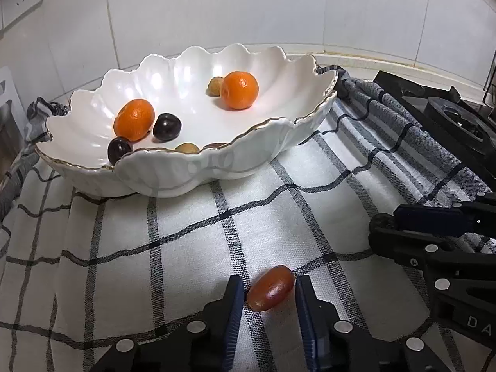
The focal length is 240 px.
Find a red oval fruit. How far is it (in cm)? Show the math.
Location: (271, 293)
Edges: (250, 308), (291, 271)
Size in the image = √((291 − 250)² + (308 − 271)²) = 55 px
Actual size ≈ 3.0 cm
Distance from the camera = focal length × actual size / size in the image = 240 × 3.0 / 55 = 13.1 cm
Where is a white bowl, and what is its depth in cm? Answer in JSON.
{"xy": [201, 174], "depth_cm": 13.1}
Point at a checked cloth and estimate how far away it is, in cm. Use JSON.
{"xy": [194, 236], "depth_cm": 15.3}
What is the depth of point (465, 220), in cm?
11.0
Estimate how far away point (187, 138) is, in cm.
21.6
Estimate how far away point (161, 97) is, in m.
0.26
